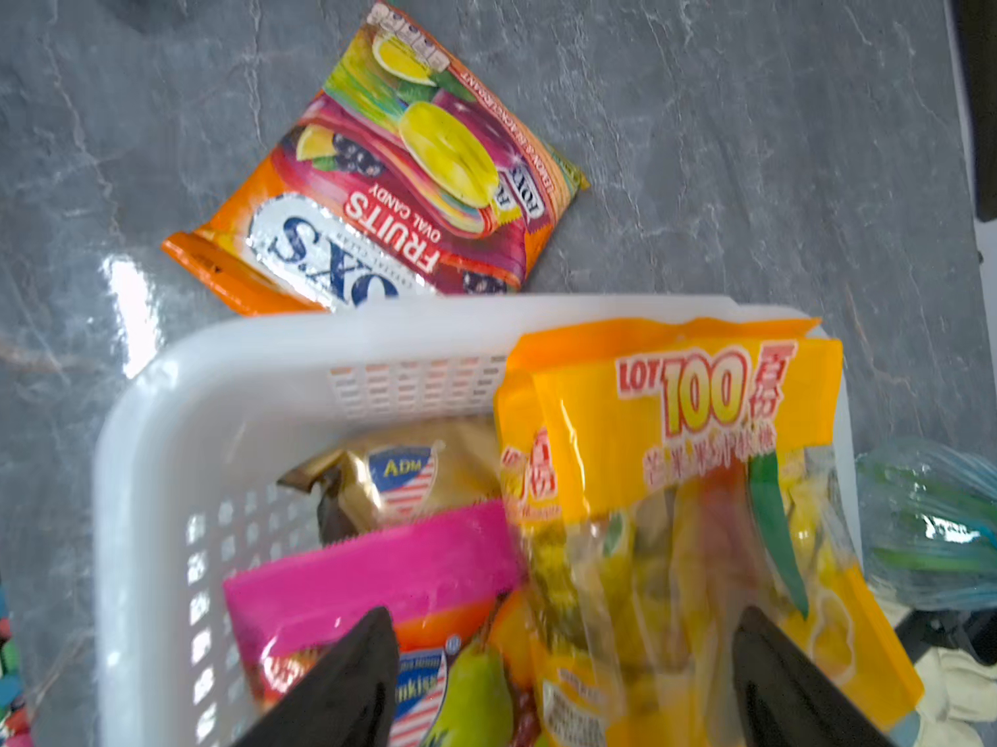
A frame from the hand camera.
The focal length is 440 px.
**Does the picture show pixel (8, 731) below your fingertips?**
Yes.

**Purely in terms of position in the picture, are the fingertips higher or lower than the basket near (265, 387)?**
The fingertips are lower in the picture.

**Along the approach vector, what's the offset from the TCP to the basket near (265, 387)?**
Estimated 5.1 cm.

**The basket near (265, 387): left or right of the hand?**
For the basket near (265, 387), it's left.

